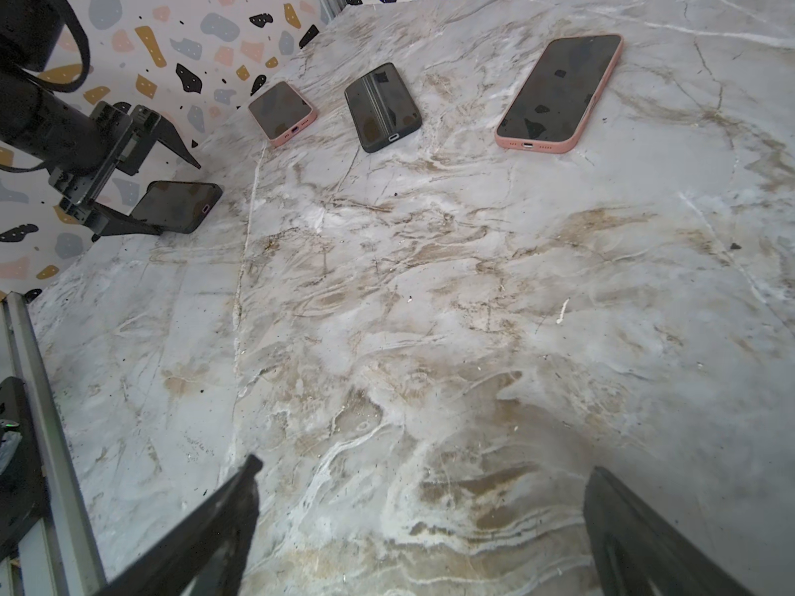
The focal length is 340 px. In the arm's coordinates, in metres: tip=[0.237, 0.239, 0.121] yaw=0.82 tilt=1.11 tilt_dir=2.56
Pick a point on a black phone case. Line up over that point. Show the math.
Black phone case: at (385, 112)
Where the gripper would land: (483, 513)
Gap right in the image ~ -0.068 m
Gap up in the image ~ 0.378 m
Image right, in the arm's axes = (cos(yaw), sin(yaw)) = (cos(0.82), sin(0.82)) = (0.682, 0.731)
Image up, in the arm's axes = (-sin(yaw), cos(yaw)) = (-0.731, 0.682)
Move = gap right * image right + gap up * image up = -0.068 * (0.682, 0.731) + 0.378 * (-0.731, 0.682) = (-0.323, 0.208) m
New position = tip + move = (0.237, 0.239) + (-0.323, 0.208) = (-0.086, 0.447) m
Length of the move = sqrt((-0.323)**2 + 0.208**2) = 0.384 m
Lined up before the move (within 0.02 m)? 0.384 >= 0.02, so no
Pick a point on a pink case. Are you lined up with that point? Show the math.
Pink case: at (511, 143)
Where the gripper would land: (483, 513)
Gap right in the image ~ 0.059 m
Gap up in the image ~ 0.267 m
Image right, in the arm's axes = (cos(yaw), sin(yaw)) = (cos(0.82), sin(0.82)) = (0.682, 0.731)
Image up, in the arm's axes = (-sin(yaw), cos(yaw)) = (-0.731, 0.682)
Move = gap right * image right + gap up * image up = 0.059 * (0.682, 0.731) + 0.267 * (-0.731, 0.682) = (-0.155, 0.225) m
New position = tip + move = (0.237, 0.239) + (-0.155, 0.225) = (0.082, 0.464) m
Length of the move = sqrt((-0.155)**2 + 0.225**2) = 0.273 m
Lined up (within 0.02 m)? 0.273 >= 0.02, so no
